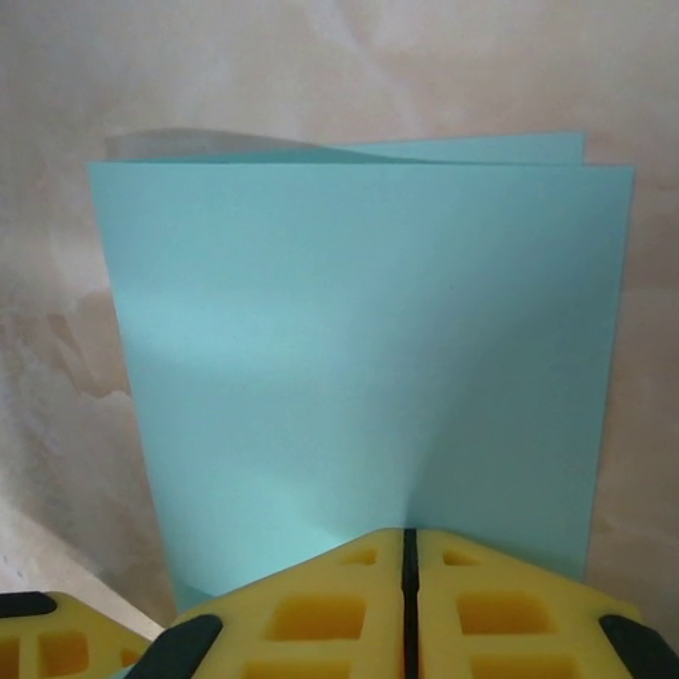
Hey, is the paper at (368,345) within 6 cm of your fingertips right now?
yep
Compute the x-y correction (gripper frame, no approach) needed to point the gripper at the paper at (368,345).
left by 0.7 cm, up by 3.4 cm
